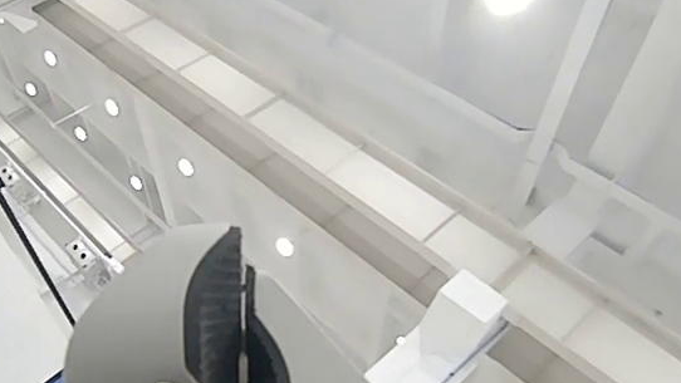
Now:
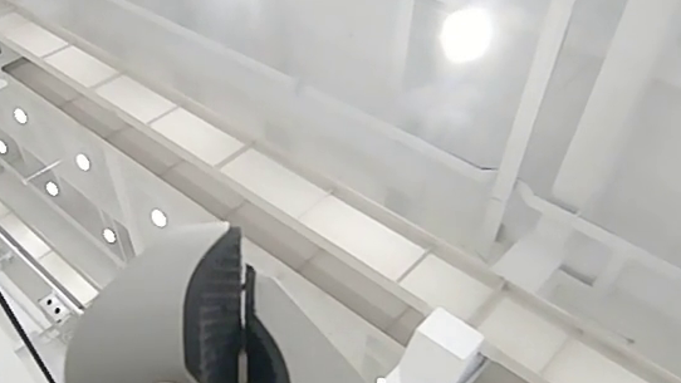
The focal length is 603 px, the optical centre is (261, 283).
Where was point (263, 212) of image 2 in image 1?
[290, 166]
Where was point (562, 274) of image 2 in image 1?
[593, 241]
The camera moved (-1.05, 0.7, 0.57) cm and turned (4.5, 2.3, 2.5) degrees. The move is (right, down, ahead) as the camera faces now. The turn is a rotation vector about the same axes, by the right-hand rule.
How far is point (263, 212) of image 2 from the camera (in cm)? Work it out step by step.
Same point in image 1: (290, 166)
Lens distortion: small
Corrected for the turn = (290, 166) rotated by (-4.5, -2.3, -2.5) degrees = (262, 214)
Parallax in y = 214 - 212 = 2 px, too small to triangulate
Depth by eye ≈ 494.2 cm
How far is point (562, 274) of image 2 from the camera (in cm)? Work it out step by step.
Same point in image 1: (593, 241)
Lens distortion: small
Corrected for the turn = (593, 241) rotated by (-4.5, -2.3, -2.5) degrees = (560, 275)
Parallax in x = 560 - 562 = -2 px, too small to triangulate
Depth by eye ≈ 402.5 cm
